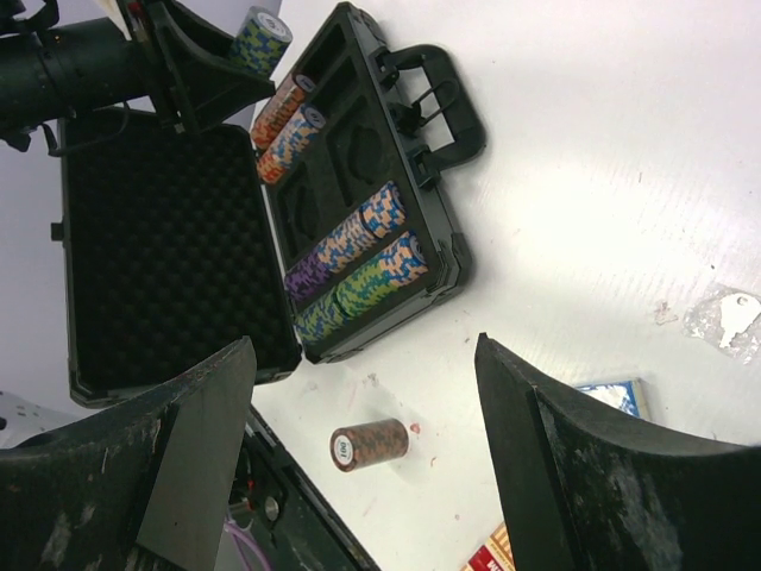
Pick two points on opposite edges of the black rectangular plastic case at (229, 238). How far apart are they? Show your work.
Actual size ≈ 40.6 cm
Edge pixels: (69, 322), (474, 112)
Apparent size = √((474 − 69)² + (322 − 112)²) = 456 px
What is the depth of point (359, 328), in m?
0.444
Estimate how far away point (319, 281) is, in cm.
48.0
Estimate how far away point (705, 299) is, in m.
0.291
